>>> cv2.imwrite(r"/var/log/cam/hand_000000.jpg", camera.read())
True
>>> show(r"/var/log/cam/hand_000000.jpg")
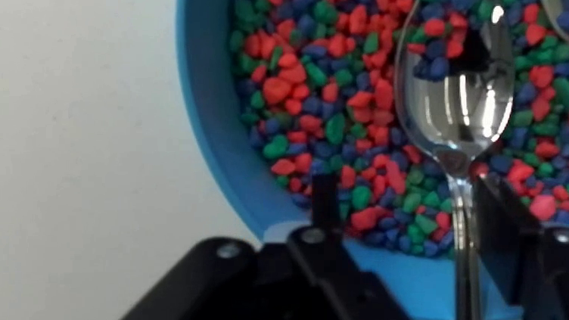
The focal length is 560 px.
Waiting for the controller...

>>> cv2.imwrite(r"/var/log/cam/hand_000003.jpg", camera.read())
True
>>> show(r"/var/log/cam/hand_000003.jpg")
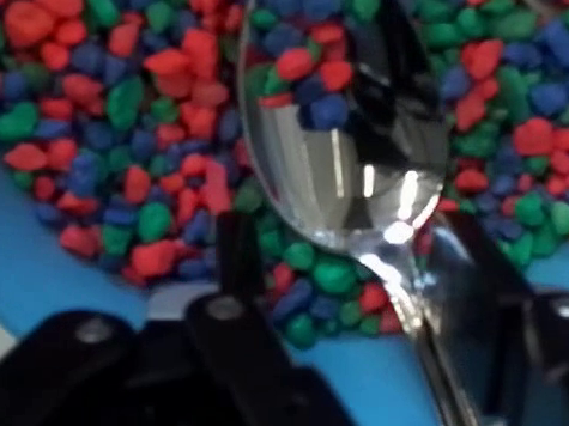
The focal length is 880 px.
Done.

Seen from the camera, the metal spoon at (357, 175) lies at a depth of 18.1 centimetres.
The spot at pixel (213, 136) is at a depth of 17.9 centimetres.
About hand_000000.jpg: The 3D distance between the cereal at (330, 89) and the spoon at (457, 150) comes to 4.7 centimetres.
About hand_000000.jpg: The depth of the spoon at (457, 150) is 18.3 centimetres.
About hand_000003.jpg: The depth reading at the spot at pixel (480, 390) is 15.0 centimetres.
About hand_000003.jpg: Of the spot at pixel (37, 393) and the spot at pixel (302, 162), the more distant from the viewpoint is the spot at pixel (302, 162).
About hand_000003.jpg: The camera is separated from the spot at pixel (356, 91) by 17.8 centimetres.
